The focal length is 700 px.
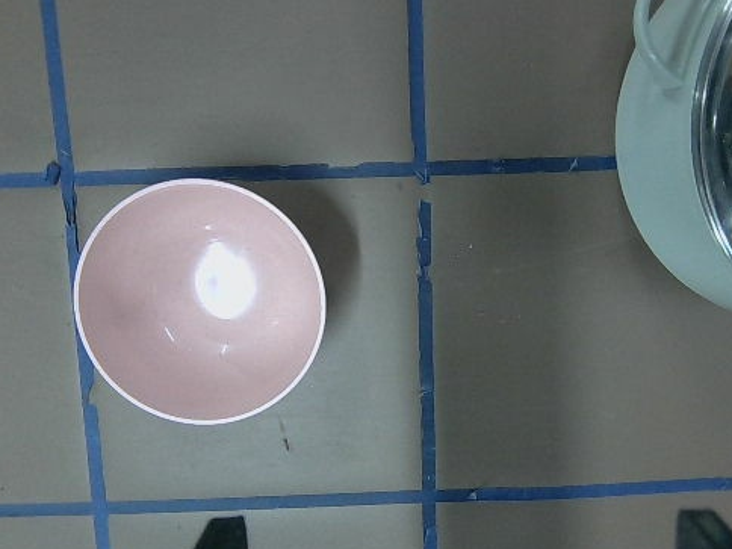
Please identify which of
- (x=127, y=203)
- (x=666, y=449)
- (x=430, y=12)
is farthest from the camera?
(x=666, y=449)

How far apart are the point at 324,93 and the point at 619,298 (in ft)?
0.817

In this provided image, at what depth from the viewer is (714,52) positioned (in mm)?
334

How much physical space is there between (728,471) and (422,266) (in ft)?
0.897

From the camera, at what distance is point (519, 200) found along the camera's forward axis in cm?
47.7

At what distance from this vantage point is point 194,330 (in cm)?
48.7

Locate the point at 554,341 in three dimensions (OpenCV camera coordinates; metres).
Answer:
(0.134, 0.047, 0.491)

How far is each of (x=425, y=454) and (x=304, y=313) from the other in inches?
5.64

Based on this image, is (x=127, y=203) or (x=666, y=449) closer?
(x=127, y=203)

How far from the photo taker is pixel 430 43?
46.3cm

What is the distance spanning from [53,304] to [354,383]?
216 mm

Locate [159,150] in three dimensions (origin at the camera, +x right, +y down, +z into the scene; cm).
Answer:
(-13.9, -8.4, 48.0)

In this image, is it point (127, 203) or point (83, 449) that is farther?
point (83, 449)

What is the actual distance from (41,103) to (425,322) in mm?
297

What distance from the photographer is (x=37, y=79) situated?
0.476 meters

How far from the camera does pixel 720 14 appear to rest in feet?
1.092

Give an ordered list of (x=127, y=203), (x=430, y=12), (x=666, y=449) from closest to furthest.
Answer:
(x=127, y=203), (x=430, y=12), (x=666, y=449)

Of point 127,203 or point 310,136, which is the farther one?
point 310,136

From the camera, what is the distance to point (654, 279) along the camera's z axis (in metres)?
0.482

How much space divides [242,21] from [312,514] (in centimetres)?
34.9

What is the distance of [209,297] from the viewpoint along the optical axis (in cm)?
48.7

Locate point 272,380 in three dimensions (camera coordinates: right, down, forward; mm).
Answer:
(-59, 68, 451)

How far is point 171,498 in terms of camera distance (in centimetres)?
51.9
